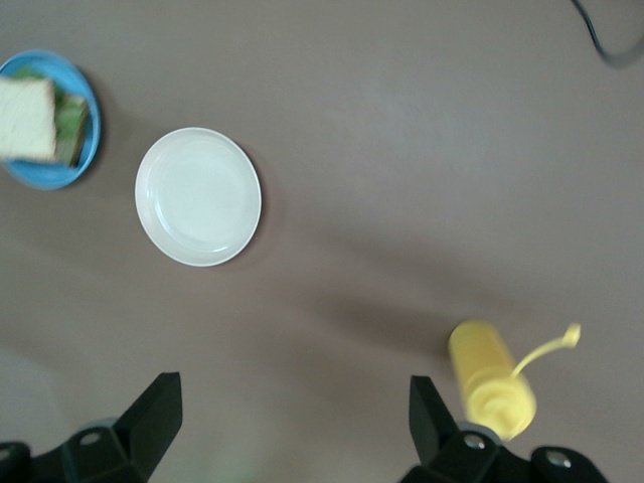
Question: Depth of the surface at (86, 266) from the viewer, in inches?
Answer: around 25.2 in

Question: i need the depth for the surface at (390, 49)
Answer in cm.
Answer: around 49.6 cm

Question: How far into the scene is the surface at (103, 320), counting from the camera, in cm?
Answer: around 64.9 cm

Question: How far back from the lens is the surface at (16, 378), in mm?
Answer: around 707 mm

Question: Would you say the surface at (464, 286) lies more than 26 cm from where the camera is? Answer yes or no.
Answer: yes

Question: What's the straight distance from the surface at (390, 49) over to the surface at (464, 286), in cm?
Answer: around 32.4 cm

